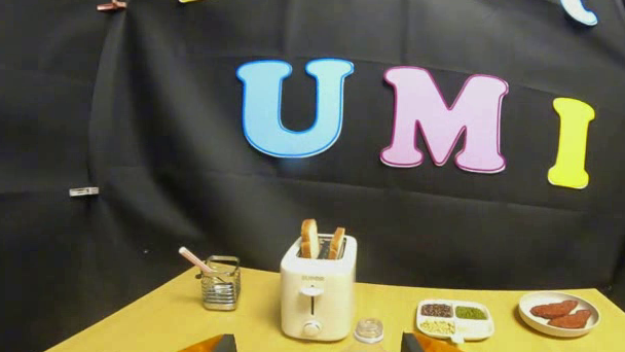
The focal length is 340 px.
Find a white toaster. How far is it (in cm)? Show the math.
Location: (315, 277)
Edge pixels: (281, 288), (354, 288)
Size in the image = 354 - 281 = 73 px
Actual size ≈ 12.8 cm
Depth = focal length * actual size / size in the image = 340 * 12.8 / 73 = 59.6 cm
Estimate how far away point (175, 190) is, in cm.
94.0
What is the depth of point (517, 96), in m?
0.81
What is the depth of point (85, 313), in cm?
87.1
